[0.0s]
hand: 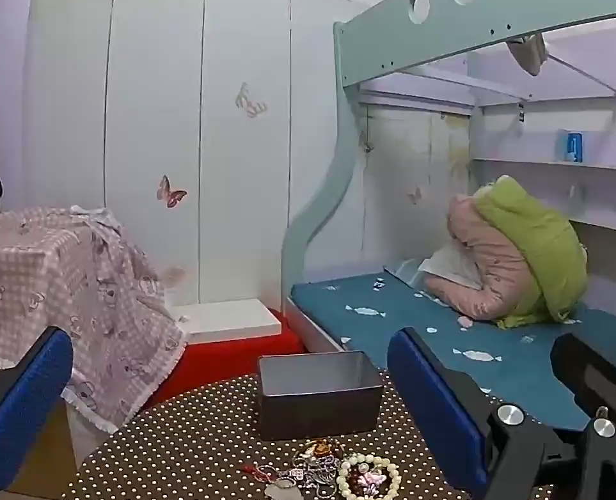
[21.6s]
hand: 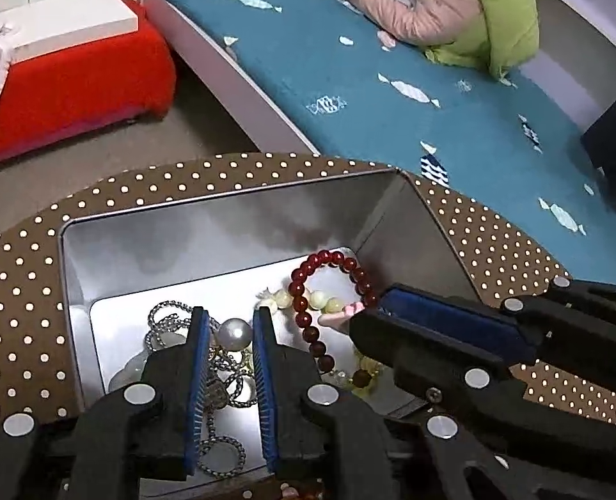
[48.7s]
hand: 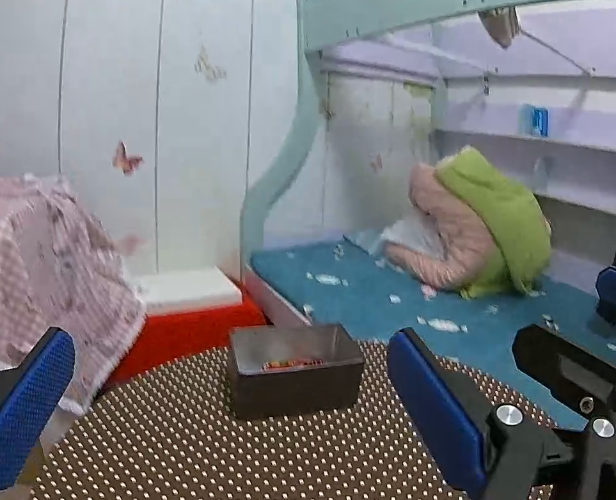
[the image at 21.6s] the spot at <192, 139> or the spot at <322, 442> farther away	the spot at <192, 139>
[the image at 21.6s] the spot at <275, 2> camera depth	0.99 m
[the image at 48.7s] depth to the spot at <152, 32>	1.30 m
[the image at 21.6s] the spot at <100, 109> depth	0.97 m
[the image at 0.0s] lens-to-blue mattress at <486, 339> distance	1.29 m
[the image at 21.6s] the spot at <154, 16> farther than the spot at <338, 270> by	0.80 m
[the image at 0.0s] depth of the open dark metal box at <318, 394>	0.42 m
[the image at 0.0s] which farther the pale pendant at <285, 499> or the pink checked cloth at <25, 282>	the pink checked cloth
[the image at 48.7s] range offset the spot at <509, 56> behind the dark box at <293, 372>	1.23 m
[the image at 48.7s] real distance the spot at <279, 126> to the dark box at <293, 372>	1.46 m
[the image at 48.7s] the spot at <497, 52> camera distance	1.68 m
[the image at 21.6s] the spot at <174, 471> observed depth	0.06 m
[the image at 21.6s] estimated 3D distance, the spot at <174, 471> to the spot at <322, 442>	0.03 m
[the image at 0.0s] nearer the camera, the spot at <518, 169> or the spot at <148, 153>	the spot at <148, 153>
